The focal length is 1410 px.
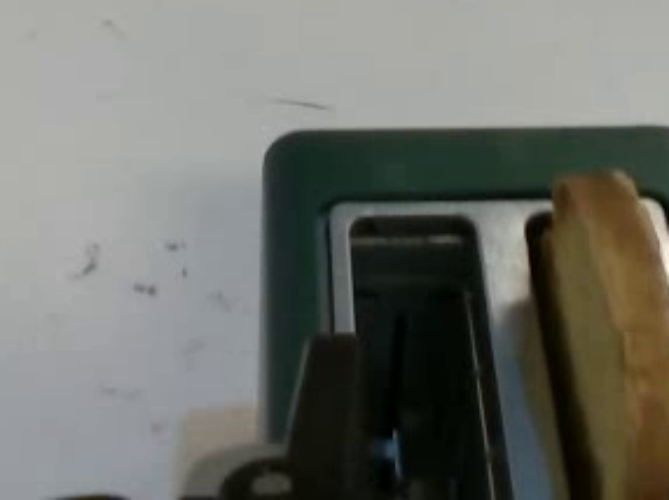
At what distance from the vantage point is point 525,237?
38.9 centimetres

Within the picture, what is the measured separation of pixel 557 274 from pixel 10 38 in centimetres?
39.5

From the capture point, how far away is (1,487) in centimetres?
52.7

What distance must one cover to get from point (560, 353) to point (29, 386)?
260mm

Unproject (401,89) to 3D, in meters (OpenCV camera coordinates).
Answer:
(0.031, -0.075, 0.660)

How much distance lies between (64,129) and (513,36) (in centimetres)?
21.9

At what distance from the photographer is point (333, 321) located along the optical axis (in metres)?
0.37

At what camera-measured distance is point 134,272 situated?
1.934ft

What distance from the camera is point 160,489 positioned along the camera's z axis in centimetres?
52.6

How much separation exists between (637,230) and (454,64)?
1.188 ft

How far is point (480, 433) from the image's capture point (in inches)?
14.47

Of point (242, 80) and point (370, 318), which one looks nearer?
point (370, 318)

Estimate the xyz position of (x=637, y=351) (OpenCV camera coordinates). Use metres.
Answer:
(0.064, 0.022, 0.300)

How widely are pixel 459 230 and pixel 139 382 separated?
202 mm

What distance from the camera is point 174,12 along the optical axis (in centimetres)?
69.2

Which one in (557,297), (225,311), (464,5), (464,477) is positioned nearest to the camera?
(557,297)

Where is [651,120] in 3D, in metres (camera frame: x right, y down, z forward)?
(0.147, -0.060, 0.648)

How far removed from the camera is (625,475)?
304mm

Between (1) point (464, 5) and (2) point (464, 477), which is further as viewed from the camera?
(1) point (464, 5)

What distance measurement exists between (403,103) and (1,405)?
0.23 m

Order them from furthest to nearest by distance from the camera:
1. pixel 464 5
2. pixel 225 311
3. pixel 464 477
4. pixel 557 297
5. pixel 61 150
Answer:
pixel 464 5, pixel 61 150, pixel 225 311, pixel 464 477, pixel 557 297

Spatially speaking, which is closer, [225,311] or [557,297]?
[557,297]

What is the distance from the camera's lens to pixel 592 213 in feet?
1.07
